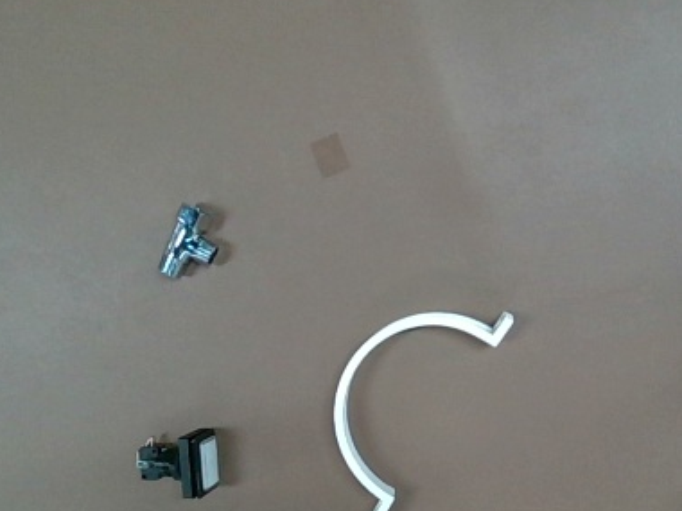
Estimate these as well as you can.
Q1. Depth estimate for the spot at pixel (117, 31), please. Report lengths in cm. Answer in JSON.
A1. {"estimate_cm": 58.8}

Q2. distance camera the spot at pixel (634, 259)
Report lengths in cm. Answer in JSON.
A2. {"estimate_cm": 53.6}

Q3. Looking at this photo, what's the depth of the spot at pixel (629, 264)? Report lengths in cm. Answer in JSON.
A3. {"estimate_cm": 53.6}

